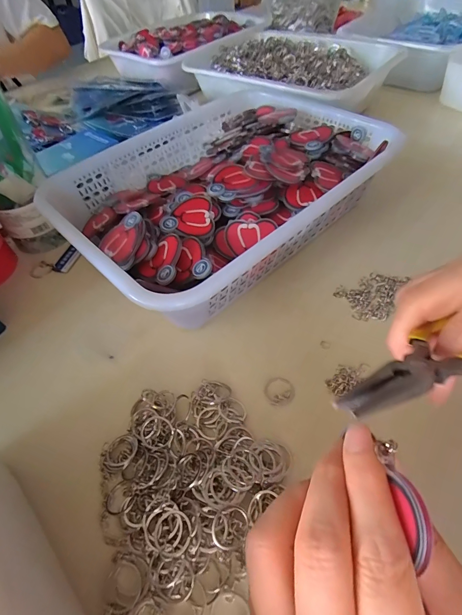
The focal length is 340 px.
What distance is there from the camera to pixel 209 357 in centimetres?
30.6

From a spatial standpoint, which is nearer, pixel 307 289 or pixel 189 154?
pixel 307 289

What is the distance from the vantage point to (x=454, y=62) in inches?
21.12

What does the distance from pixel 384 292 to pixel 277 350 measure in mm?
125

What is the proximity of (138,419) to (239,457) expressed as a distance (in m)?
0.085

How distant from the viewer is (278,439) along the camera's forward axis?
259mm

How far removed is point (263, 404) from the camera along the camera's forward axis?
0.906 feet

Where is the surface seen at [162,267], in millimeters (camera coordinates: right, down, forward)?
(-62, -36, 302)

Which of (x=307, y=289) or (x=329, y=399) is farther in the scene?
(x=307, y=289)

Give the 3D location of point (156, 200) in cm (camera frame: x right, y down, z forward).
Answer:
(-8.2, -11.8, 37.0)

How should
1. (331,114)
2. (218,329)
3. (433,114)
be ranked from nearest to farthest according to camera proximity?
1. (218,329)
2. (331,114)
3. (433,114)

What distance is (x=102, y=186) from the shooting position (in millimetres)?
411

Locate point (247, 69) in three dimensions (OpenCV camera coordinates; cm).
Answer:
(2.8, -40.8, 57.7)

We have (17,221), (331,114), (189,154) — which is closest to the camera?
(17,221)

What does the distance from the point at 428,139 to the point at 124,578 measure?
0.673 m

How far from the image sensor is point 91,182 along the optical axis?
402 mm

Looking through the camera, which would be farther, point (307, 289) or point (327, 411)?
point (307, 289)

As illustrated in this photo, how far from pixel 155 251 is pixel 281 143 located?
20.3cm

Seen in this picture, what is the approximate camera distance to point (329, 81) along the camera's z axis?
0.540m

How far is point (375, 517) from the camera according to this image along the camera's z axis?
0.345ft

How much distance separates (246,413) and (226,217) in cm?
19.2

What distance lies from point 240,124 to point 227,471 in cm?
41.8

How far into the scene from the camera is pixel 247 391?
11.19 inches
